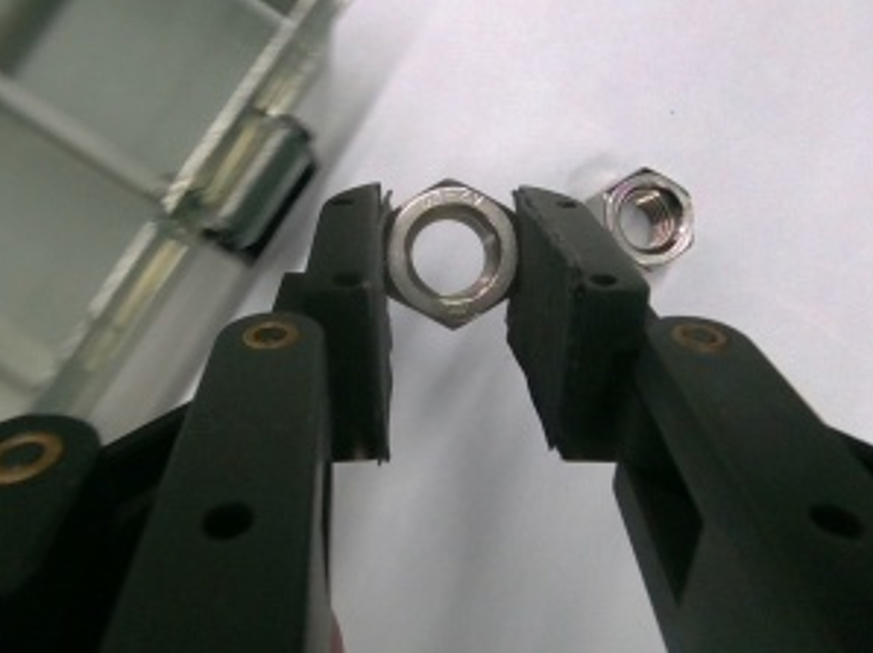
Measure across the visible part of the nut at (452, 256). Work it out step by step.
Actual size ≈ 2.3 cm
Edge pixels: (452, 183), (452, 326)
Size in pixels = 326 − 183 = 143 px
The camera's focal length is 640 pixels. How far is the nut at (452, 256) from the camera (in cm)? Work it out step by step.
Distance from the camera = focal length × actual size / size in pixels = 640 × 2.3 / 143 = 10.3 cm
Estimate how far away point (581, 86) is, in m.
0.150
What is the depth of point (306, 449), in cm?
6.2
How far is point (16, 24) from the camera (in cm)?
13.2
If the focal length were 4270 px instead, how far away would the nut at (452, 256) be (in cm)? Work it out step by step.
Distance from the camera = focal length × actual size / size in pixels = 4270 × 2.3 / 143 = 68.7 cm
